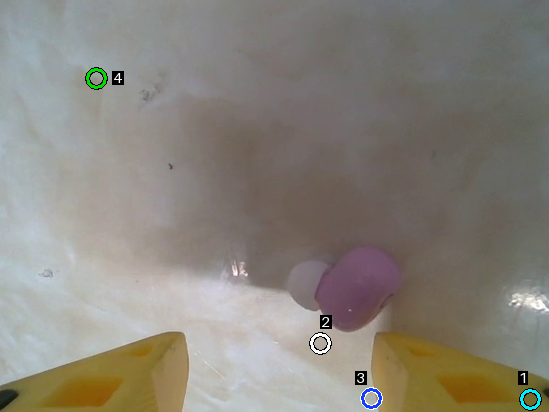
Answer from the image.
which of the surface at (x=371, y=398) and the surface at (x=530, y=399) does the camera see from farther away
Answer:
the surface at (x=371, y=398)
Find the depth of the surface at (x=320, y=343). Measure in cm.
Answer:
10.7 cm
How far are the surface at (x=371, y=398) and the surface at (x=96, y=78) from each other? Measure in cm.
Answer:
11.9 cm
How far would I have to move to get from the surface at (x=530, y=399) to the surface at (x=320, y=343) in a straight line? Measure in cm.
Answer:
5.5 cm
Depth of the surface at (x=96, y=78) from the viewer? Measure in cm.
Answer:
10.4 cm
